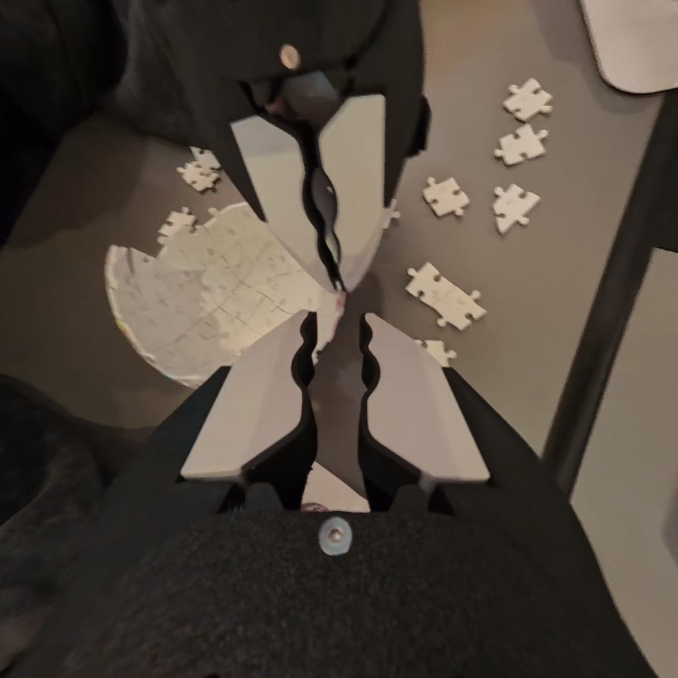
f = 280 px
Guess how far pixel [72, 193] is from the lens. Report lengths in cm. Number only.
32.3

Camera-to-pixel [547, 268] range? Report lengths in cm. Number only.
21.5

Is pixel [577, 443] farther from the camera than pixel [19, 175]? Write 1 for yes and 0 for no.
0

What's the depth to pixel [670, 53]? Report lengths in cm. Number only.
22.0

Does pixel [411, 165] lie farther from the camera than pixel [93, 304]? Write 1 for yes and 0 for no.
0

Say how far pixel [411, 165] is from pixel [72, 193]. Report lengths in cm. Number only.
37.4

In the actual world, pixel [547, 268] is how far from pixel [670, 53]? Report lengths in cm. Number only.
19.5

